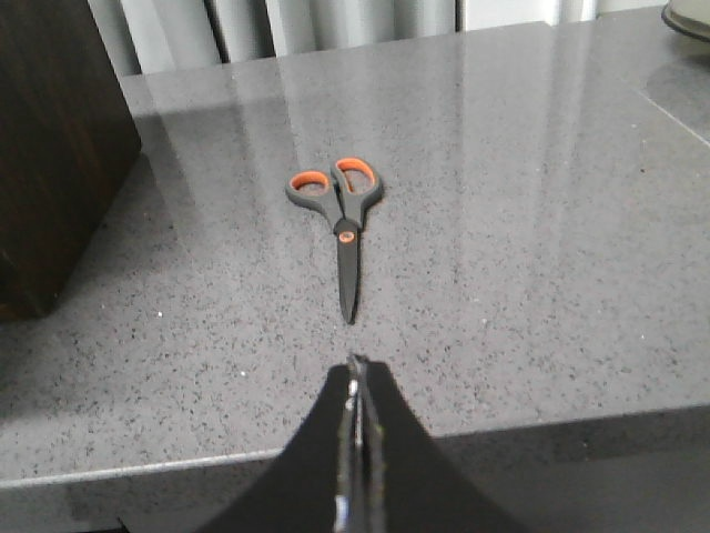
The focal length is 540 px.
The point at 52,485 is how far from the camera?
The camera is 10.4 in from the point at 52,485.

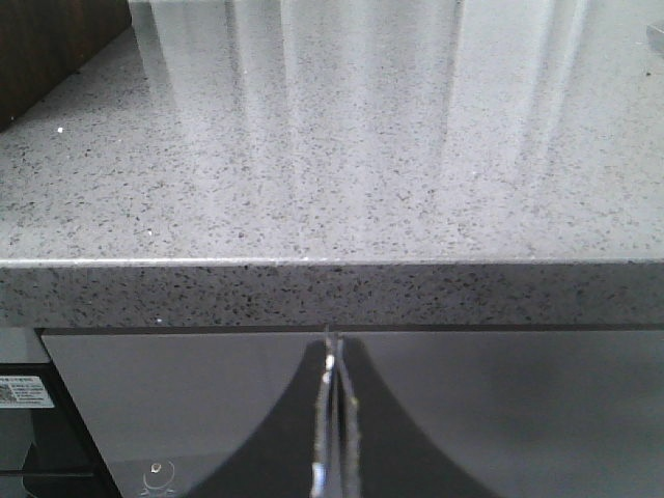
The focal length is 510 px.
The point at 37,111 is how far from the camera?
The camera is 13.2 in from the point at 37,111.

